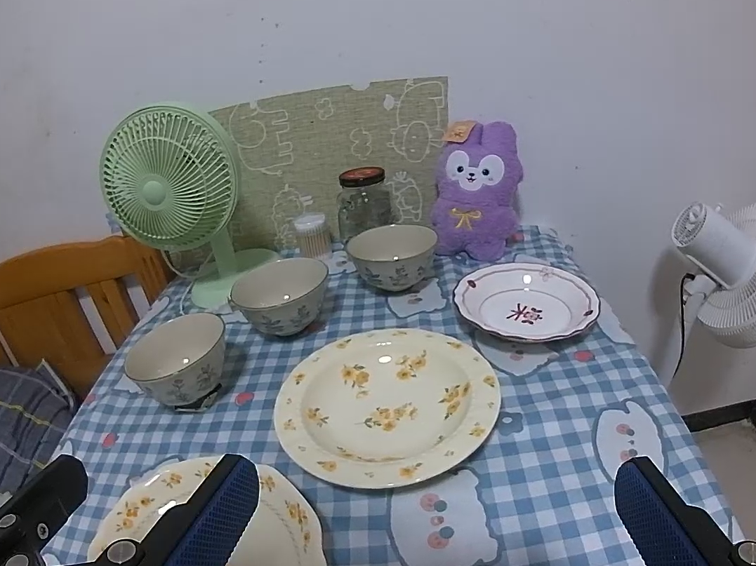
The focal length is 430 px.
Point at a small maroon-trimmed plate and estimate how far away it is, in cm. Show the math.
Pixel: (527, 302)
Endpoints: (454, 302), (600, 302)
Apparent size = 600 − 454 = 146 px
Actual size ≈ 17.6 cm
Depth = focal length × actual size / apparent size = 430 × 17.6 / 146 = 51.8 cm
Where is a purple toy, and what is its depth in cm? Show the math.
Pixel: (476, 199)
Endpoints: (435, 188), (518, 193)
Apparent size = √((518 − 435)² + (193 − 188)²) = 83 px
Actual size ≈ 12.7 cm
Depth = focal length × actual size / apparent size = 430 × 12.7 / 83 = 65.8 cm
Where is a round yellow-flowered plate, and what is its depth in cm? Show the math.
Pixel: (388, 407)
Endpoints: (275, 409), (500, 409)
Apparent size = 500 − 275 = 225 px
Actual size ≈ 20.1 cm
Depth = focal length × actual size / apparent size = 430 × 20.1 / 225 = 38.4 cm
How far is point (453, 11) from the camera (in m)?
0.536
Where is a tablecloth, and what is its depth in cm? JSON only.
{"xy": [509, 557], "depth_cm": 28.2}
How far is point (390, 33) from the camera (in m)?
0.551
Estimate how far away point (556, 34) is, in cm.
56.2
